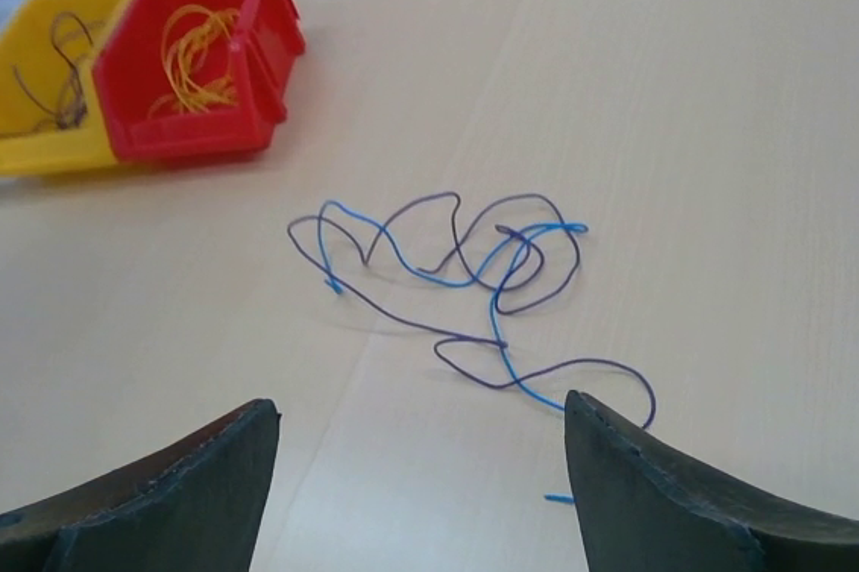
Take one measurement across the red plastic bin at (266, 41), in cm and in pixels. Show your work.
Physical span ≈ 16.8 cm
Edges: (93, 71), (304, 48)
Span in the image = √((304 − 93)² + (71 − 48)²) = 212 px
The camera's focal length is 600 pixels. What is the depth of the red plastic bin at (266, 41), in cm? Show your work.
Distance from the camera = focal length × physical span / span in the image = 600 × 16.8 / 212 = 47.5 cm
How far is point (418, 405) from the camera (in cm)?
32.4
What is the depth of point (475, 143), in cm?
42.0
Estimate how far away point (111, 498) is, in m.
0.08
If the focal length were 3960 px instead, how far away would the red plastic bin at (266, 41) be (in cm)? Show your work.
Distance from the camera = focal length × physical span / span in the image = 3960 × 16.8 / 212 = 313.8 cm
